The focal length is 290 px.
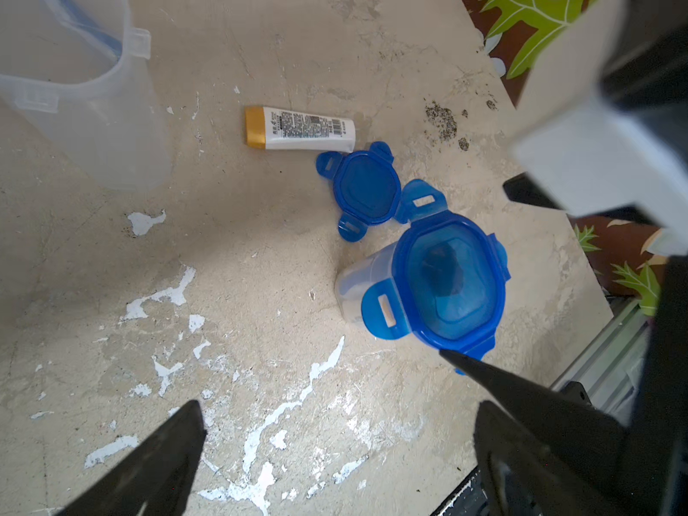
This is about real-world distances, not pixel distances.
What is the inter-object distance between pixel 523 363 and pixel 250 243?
0.373 meters

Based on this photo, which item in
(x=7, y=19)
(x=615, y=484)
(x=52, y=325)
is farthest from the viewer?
(x=7, y=19)

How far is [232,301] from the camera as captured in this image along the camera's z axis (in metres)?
0.277

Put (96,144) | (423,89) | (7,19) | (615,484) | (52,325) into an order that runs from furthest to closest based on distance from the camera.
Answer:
(423,89) → (7,19) → (52,325) → (96,144) → (615,484)

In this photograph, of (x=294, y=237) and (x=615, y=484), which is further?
(x=294, y=237)

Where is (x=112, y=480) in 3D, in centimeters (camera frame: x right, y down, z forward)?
(-5.1, 4.6, 6.3)

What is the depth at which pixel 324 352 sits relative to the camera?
299 millimetres

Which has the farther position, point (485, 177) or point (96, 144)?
point (485, 177)

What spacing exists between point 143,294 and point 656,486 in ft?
1.019

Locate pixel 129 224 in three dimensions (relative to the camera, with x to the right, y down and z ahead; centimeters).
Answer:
(-19.3, -2.8, 25.8)

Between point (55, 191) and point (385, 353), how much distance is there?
338mm

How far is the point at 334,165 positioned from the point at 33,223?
10.78 inches

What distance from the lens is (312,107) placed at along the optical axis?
13.48 inches

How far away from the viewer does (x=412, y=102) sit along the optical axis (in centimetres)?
39.7

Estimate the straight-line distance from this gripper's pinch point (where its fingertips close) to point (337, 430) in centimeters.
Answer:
22.5

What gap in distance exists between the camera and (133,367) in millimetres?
242

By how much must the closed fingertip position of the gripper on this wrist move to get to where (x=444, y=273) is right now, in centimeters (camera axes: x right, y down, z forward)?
(6.7, -4.0, 9.5)

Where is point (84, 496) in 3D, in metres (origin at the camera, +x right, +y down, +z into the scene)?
(-0.054, 0.046, 0.059)

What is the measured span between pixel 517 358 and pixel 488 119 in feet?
1.073

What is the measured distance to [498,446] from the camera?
0.275ft

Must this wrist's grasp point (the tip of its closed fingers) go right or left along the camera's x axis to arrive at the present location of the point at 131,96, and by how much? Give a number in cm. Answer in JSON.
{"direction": "left", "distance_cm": 12.5}

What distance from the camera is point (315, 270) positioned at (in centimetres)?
31.0

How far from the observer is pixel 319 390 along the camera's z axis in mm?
291

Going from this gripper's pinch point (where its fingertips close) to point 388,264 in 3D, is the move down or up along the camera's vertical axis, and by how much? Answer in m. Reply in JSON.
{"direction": "up", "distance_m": 0.046}

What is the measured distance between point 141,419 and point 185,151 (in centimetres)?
22.8

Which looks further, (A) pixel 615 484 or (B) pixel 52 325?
(B) pixel 52 325

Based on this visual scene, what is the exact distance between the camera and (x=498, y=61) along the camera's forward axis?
1.730 ft
